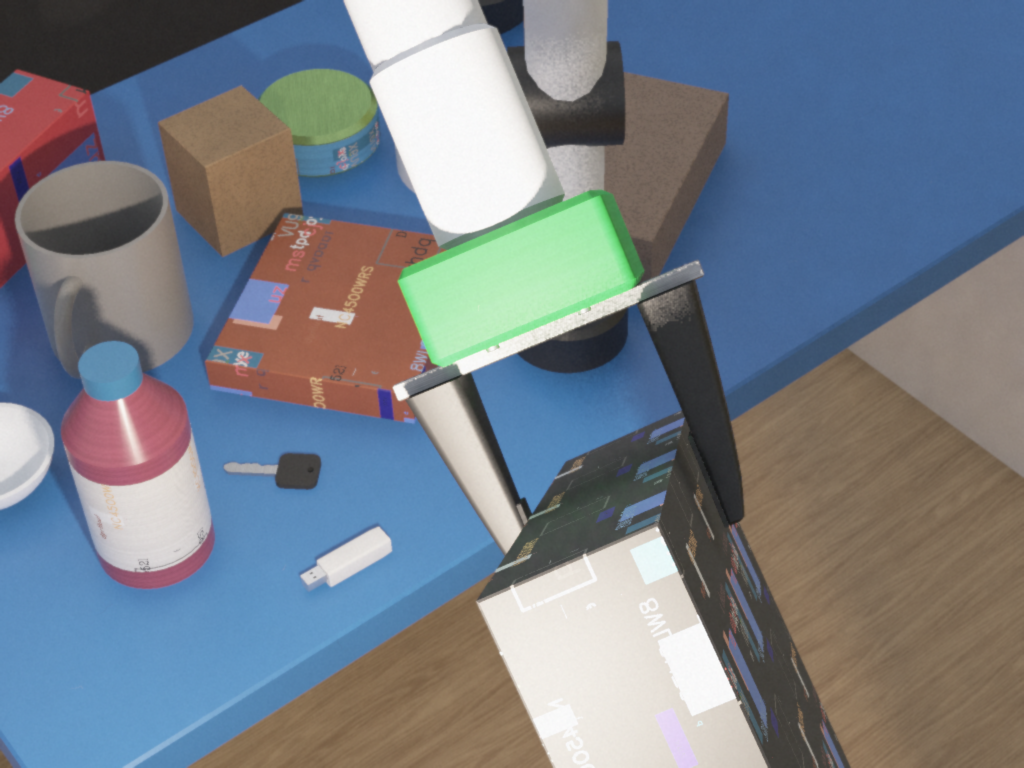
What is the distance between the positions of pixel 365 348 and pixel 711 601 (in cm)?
55.6

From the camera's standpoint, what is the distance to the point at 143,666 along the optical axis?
0.944 meters

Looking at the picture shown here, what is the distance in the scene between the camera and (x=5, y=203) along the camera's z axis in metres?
1.136

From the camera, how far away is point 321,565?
0.974 meters

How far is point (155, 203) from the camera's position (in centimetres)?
109.5

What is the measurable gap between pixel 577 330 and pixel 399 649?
36.09 inches

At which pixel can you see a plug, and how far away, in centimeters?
(348, 559), 97.6 centimeters

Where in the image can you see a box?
[231,169]

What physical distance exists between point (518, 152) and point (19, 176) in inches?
24.25

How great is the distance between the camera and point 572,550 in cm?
52.4

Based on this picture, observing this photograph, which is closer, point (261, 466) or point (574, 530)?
point (574, 530)

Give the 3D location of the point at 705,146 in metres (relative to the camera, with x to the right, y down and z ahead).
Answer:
(0.127, -0.156, 1.182)

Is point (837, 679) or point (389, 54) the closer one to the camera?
point (389, 54)

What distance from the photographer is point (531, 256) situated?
60.4 cm

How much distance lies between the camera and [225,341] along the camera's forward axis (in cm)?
108.1

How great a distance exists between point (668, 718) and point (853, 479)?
1.589 meters

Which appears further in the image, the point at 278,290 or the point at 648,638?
the point at 278,290

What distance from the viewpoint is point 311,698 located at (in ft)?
6.134

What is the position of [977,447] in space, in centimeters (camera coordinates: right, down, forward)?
(54.0, 7.4, 208.8)
